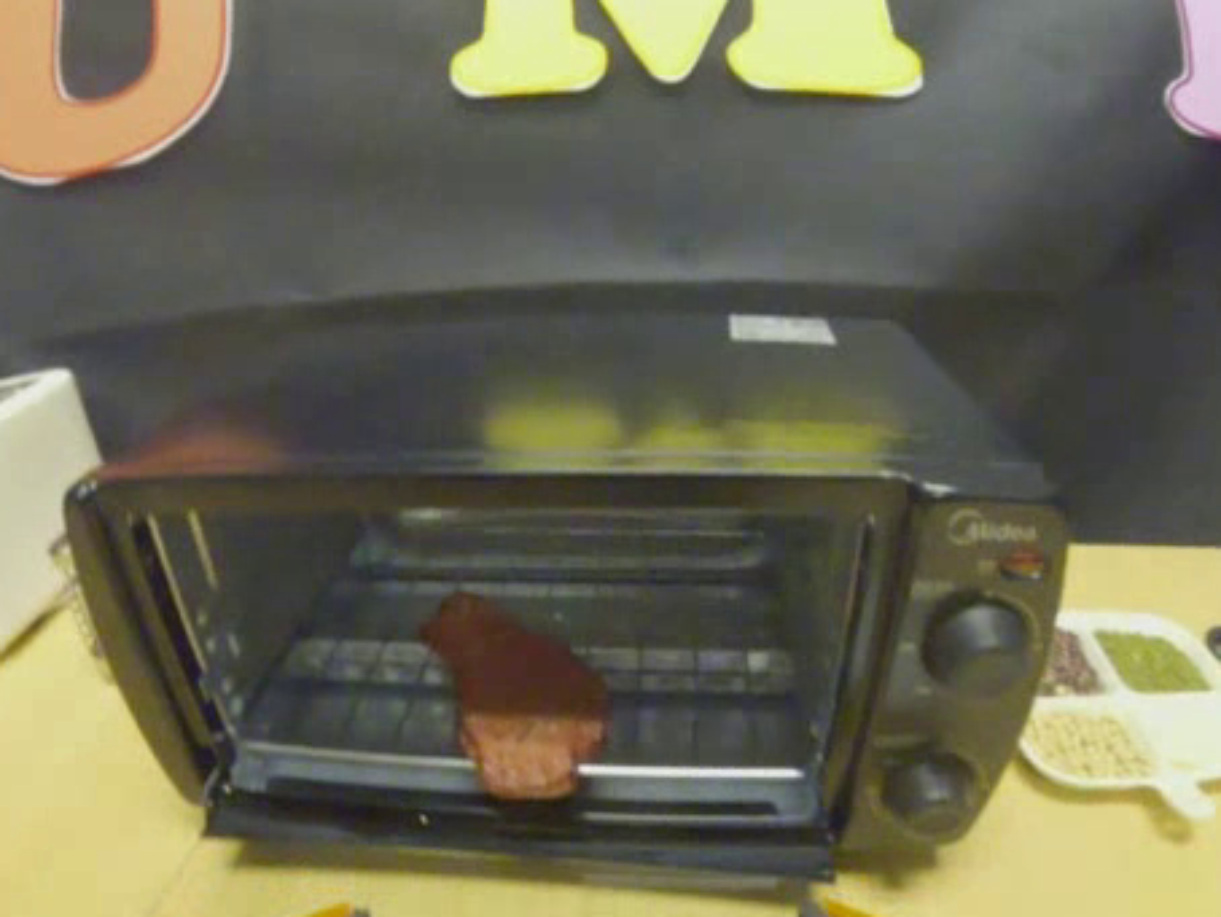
<question>need width of the food located at <528, 695>
Options: 19.8 centimeters | 5.6 centimeters | 3.0 centimeters | 10.5 centimeters</question>
<answer>5.6 centimeters</answer>
<question>From this vantage point, how far off is the food located at <528, 695>?
Options: 34.5 centimeters | 20.7 centimeters</question>
<answer>34.5 centimeters</answer>
<question>Give the depth of the black toaster oven located at <719, 485> relative to the camera.
Options: 24.7 centimeters | 54.0 centimeters</question>
<answer>24.7 centimeters</answer>
